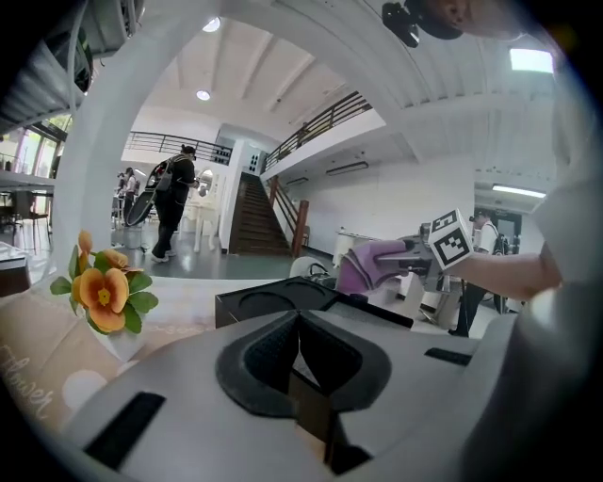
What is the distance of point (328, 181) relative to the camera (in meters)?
3.96

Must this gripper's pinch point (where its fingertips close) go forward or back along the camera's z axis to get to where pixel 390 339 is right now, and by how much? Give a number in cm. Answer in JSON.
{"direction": "back", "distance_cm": 5.9}

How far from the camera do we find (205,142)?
4314 mm

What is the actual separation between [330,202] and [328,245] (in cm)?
120.3

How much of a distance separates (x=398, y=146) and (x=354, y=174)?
1.30 m

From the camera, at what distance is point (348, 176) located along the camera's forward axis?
341.2 cm

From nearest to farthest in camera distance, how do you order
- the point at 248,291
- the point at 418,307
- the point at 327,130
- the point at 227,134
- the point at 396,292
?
1. the point at 248,291
2. the point at 418,307
3. the point at 396,292
4. the point at 327,130
5. the point at 227,134

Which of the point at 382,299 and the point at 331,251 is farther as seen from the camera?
the point at 331,251

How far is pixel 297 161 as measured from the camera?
3372 mm

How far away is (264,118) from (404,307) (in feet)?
24.17

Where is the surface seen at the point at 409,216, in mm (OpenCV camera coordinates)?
(2117, -465, 2270)

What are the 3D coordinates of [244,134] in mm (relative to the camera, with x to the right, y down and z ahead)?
(-2174, -4443, 4864)

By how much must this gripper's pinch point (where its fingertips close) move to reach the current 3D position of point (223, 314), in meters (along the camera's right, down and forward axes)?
(-0.104, 0.043, 0.053)

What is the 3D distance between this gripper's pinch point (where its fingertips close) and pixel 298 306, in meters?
0.11

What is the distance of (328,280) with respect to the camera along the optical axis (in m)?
0.81

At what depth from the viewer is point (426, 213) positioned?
201.6 centimetres

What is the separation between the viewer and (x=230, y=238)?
7.671 feet

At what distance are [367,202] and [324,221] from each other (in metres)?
1.38

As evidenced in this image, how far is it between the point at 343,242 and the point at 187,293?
2.95 m

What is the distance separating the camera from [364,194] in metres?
3.07

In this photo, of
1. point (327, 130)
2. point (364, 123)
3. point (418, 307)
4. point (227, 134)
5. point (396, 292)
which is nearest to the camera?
point (418, 307)

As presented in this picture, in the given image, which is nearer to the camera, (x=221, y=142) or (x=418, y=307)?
(x=418, y=307)

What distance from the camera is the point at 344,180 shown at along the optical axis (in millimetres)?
3514

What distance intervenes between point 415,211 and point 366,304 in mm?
2909

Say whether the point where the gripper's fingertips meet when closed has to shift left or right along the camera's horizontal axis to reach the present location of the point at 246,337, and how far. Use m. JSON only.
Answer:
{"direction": "left", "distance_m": 0.034}

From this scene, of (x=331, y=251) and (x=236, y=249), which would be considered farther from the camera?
(x=331, y=251)

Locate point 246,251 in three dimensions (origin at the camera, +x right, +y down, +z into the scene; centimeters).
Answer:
(-98.3, 19.9, 265.9)
